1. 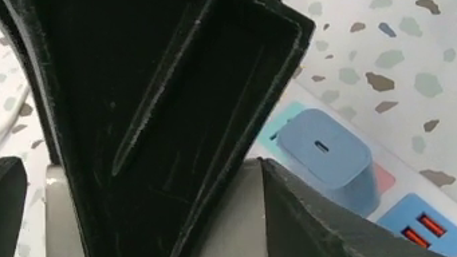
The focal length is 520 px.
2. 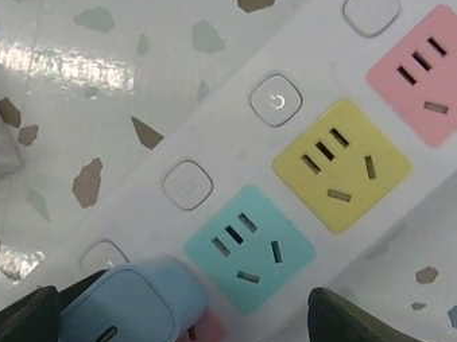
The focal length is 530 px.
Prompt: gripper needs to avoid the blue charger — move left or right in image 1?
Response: left

